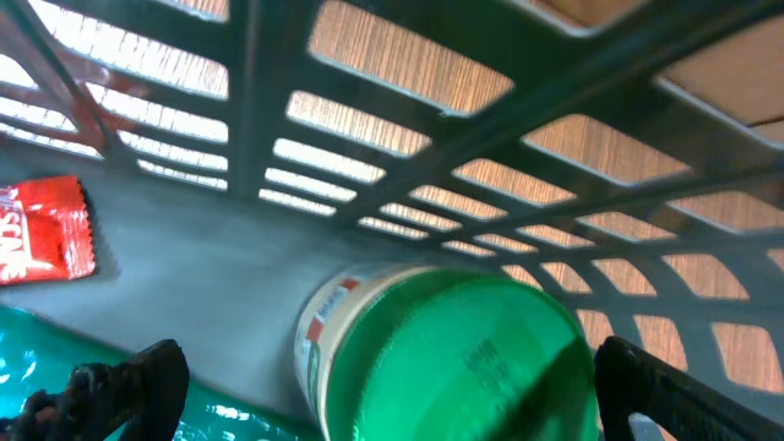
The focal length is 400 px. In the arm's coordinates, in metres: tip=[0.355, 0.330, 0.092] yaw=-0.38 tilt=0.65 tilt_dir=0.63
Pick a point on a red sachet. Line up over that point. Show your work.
Red sachet: pixel (44, 222)
Where the gripper would land: (389, 361)
Gap right in the image ≈ -0.095 m
Gap up in the image ≈ 0.034 m
Image right, in the arm's axes = (cos(yaw), sin(yaw)) = (cos(-0.38), sin(-0.38)) = (0.929, -0.371)
Image up, in the arm's axes = (-sin(yaw), cos(yaw)) = (0.371, 0.929)
Move = gap right × image right + gap up × image up = -0.095 × (0.929, -0.371) + 0.034 × (0.371, 0.929) = (-0.076, 0.067) m
New position = tip + move = (0.355, 0.330) + (-0.076, 0.067) = (0.279, 0.397) m
Length of the move = √((-0.076)² + 0.067²) = 0.101 m
Lined up to begin with (within 0.02 m)? 0.101 ≥ 0.02, so no
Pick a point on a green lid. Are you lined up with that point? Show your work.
Green lid: pixel (463, 366)
Where the gripper would land: (389, 361)
Gap right in the image ≈ 0.011 m
Gap up in the image ≈ 0.001 m
Image right, in the arm's axes = (cos(yaw), sin(yaw)) = (cos(-0.38), sin(-0.38)) = (0.929, -0.371)
Image up, in the arm's axes = (-sin(yaw), cos(yaw)) = (0.371, 0.929)
Move = gap right × image right + gap up × image up = 0.011 × (0.929, -0.371) + 0.001 × (0.371, 0.929) = (0.011, -0.003) m
New position = tip + move = (0.355, 0.330) + (0.011, -0.003) = (0.366, 0.327) m
Length of the move = √(0.011² + (-0.003)²) = 0.011 m
Lined up (within 0.02 m)? 0.011 < 0.02, so yes
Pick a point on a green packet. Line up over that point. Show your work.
Green packet: pixel (42, 350)
Where the gripper would land: (389, 361)
Gap right in the image ≈ -0.091 m
Gap up in the image ≈ -0.006 m, ignoring height (the point only appears above the landing spot because of the viewpoint)
Image right, in the arm's axes = (cos(yaw), sin(yaw)) = (cos(-0.38), sin(-0.38)) = (0.929, -0.371)
Image up, in the arm's axes = (-sin(yaw), cos(yaw)) = (0.371, 0.929)
Move = gap right × image right + gap up × image up = -0.091 × (0.929, -0.371) + (-0.006) × (0.371, 0.929) = (-0.087, 0.028) m
New position = tip + move = (0.355, 0.330) + (-0.087, 0.028) = (0.268, 0.358) m
Length of the move = √((-0.087)² + 0.028²) = 0.091 m
Lined up to begin with (within 0.02 m)? 0.091 ≥ 0.02, so no
